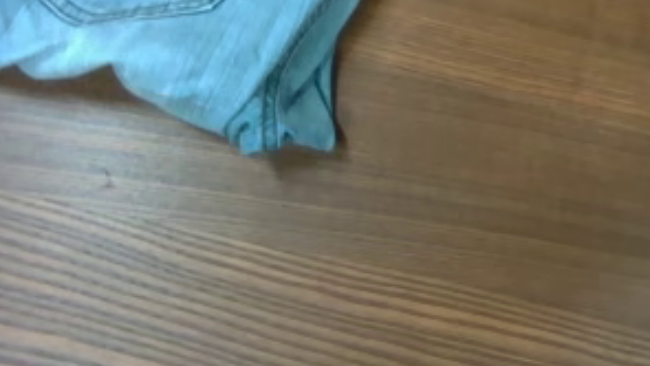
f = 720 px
<question>I'd like the distance from the camera to the point at (313,364). (in cm)</question>
<answer>41.6 cm</answer>
<question>Distance of the point at (336,142) from the lens? (in cm)</question>
<answer>43.0 cm</answer>
<question>How far off is the point at (29,155) from whoever took this picture? (in cm)</question>
<answer>43.3 cm</answer>
<question>How far is the point at (631,38) from where the picture was taken? (in cm)</question>
<answer>43.3 cm</answer>
<question>How much distance lies between the point at (336,142) and the point at (313,364), point to point? (in cm)</question>
<answer>13.0 cm</answer>
<question>Checking: how far is the point at (490,113) from my camera right now? (in cm)</question>
<answer>43.0 cm</answer>
<question>Compute the depth of the point at (1,42) in camera coordinates. (in cm)</question>
<answer>39.4 cm</answer>
